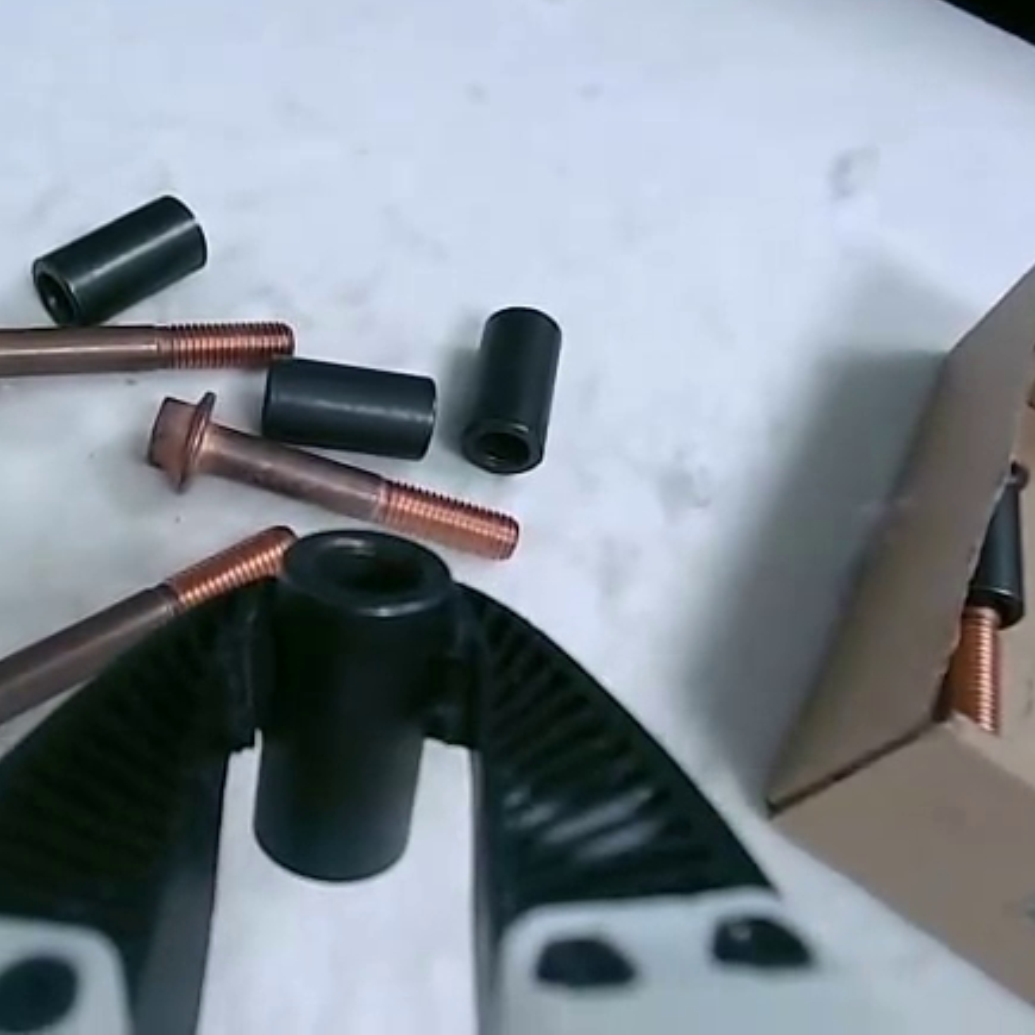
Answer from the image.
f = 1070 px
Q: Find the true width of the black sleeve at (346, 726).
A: roughly 0.019 m
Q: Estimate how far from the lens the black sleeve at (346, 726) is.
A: roughly 0.122 m
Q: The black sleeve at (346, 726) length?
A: roughly 0.043 m
